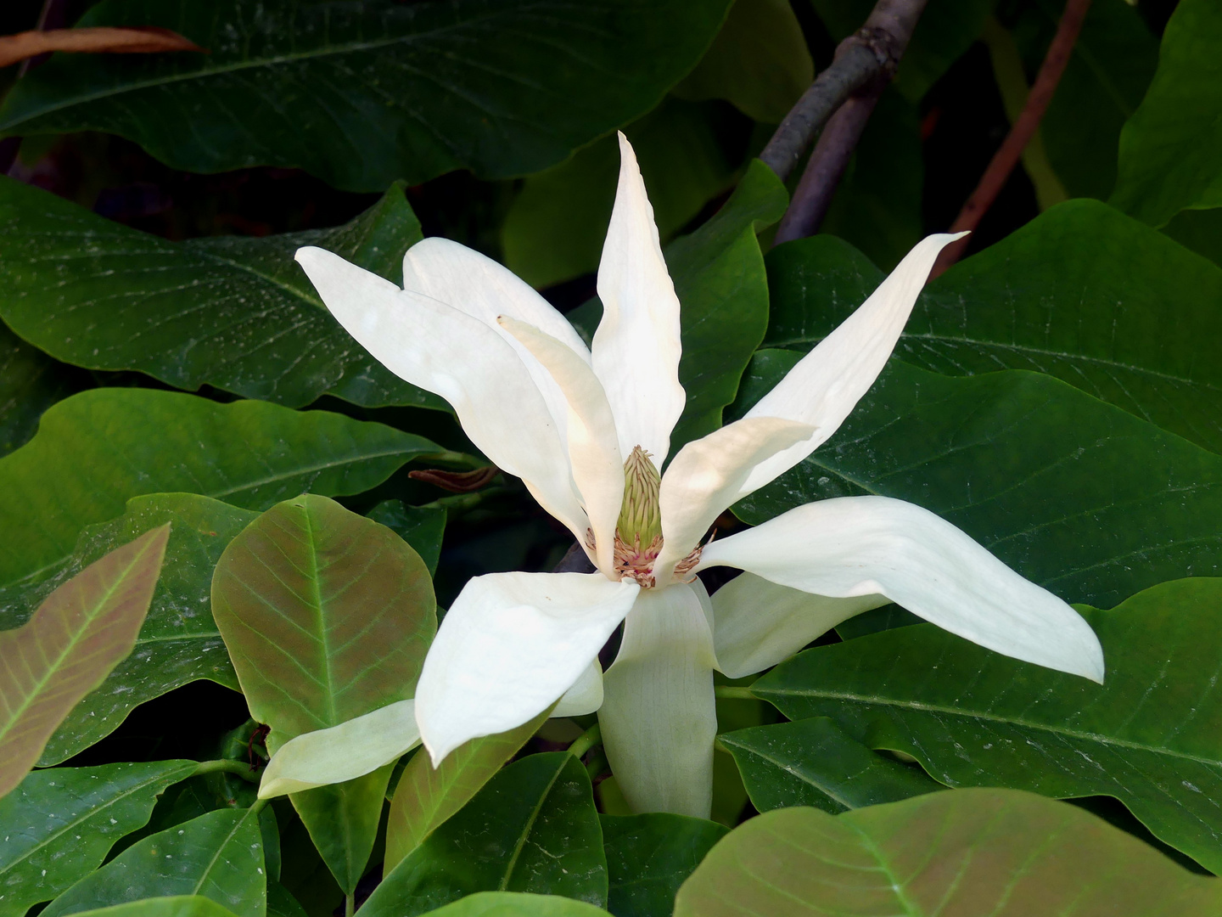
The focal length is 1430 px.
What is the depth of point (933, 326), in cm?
52.7
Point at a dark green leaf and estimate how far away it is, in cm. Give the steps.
Position in the image: (327, 646)
Edge pixels: (308, 495), (352, 888)
Size in the image = √((352 - 308)² + (888 - 495)²) = 395 px
Actual size ≈ 9.9 cm
Depth = focal length · actual size / size in the image = 1430 · 9.9 / 395 = 35.8 cm
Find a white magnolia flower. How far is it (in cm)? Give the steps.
Position in the image: (669, 514)
Edge pixels: (297, 257), (1097, 678)
Size in the image = √((1097 - 297)² + (678 - 257)²) = 904 px
Actual size ≈ 22.1 cm
Depth = focal length · actual size / size in the image = 1430 · 22.1 / 904 = 35.0 cm
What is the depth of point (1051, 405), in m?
0.432
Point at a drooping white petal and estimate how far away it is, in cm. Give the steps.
Position in the image: (913, 577)
Edge pixels: (719, 541), (1100, 647)
Size in the image = √((1100 - 719)² + (647 - 541)²) = 395 px
Actual size ≈ 8.8 cm
Depth = focal length · actual size / size in the image = 1430 · 8.8 / 395 = 31.9 cm
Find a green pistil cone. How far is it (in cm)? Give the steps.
Position in the image: (639, 500)
Edge pixels: (639, 543), (641, 447)
Size in the image = √((641 - 639)² + (543 - 447)²) = 96 px
Actual size ≈ 2.5 cm
Depth = focal length · actual size / size in the image = 1430 · 2.5 / 96 = 37.2 cm
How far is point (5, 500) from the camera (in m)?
0.457
